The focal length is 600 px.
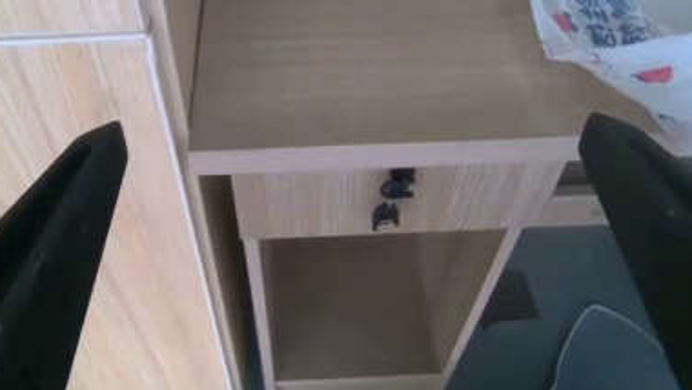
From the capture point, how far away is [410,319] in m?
1.059

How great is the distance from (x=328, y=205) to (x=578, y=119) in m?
0.227

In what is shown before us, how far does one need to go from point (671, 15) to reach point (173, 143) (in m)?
0.494

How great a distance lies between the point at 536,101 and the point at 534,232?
0.826 meters

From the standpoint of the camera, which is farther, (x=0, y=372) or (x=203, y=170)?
(x=203, y=170)

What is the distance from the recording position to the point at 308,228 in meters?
0.601

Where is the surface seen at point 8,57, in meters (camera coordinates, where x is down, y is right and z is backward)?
(-0.093, -0.230, -0.394)

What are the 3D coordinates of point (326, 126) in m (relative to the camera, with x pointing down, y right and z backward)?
(-0.056, -0.016, -0.503)

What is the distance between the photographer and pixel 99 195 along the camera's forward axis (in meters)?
0.115

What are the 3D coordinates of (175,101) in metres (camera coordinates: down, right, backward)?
(-0.072, -0.132, -0.460)

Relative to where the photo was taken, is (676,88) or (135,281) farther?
(135,281)

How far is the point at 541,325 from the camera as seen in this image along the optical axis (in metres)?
1.207

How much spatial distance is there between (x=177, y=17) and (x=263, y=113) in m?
0.106

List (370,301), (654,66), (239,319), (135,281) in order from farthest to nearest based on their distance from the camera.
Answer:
(370,301) > (239,319) > (135,281) > (654,66)

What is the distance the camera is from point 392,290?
108.6 centimetres

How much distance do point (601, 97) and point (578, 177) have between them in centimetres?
8.9

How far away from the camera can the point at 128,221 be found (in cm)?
54.9

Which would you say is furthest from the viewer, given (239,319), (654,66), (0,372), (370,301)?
(370,301)

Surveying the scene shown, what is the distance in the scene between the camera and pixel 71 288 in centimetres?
10.3

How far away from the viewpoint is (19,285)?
87mm

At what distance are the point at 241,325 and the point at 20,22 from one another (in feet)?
1.866

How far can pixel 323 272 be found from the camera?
1.101 m

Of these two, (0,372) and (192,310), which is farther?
(192,310)
